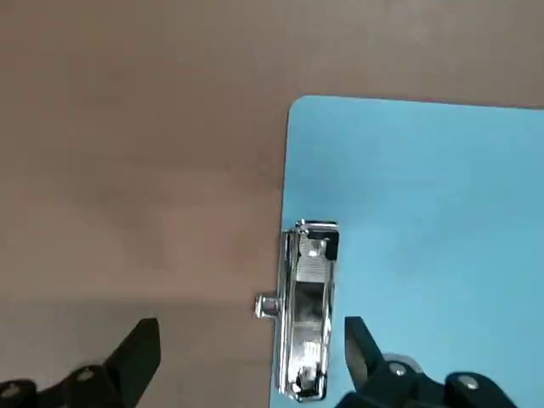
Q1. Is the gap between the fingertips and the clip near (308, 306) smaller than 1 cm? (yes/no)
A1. no

